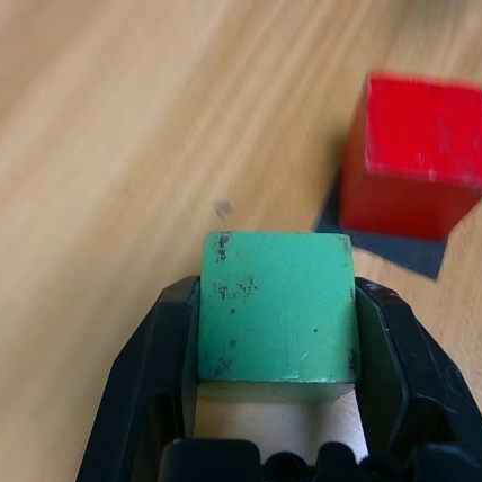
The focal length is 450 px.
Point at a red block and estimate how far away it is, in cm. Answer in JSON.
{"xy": [417, 160], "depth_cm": 13.4}
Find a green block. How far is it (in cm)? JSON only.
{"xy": [279, 326], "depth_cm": 10.9}
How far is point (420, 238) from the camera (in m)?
0.164
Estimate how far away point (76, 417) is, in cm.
14.1
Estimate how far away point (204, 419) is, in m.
0.140
